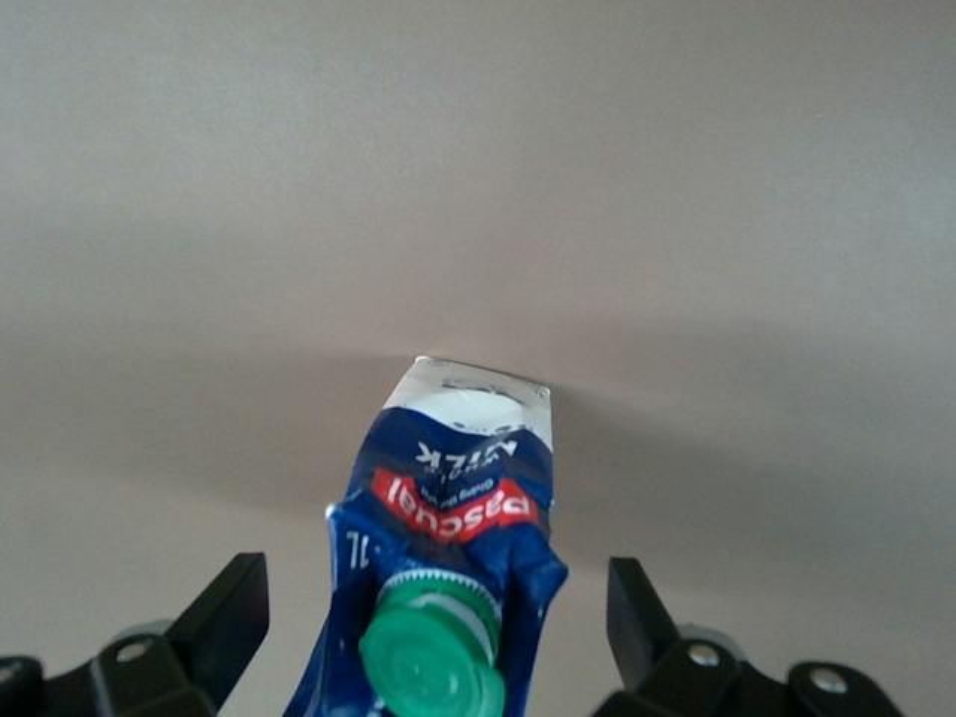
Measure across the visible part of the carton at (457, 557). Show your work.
Real size ≈ 6.2 cm
Edge pixels: (331, 530), (564, 581)
Size in pixels = √((564 − 331)² + (581 − 530)²) = 239 px
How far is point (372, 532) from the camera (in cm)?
14.9
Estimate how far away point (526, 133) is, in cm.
28.5
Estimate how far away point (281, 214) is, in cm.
30.5
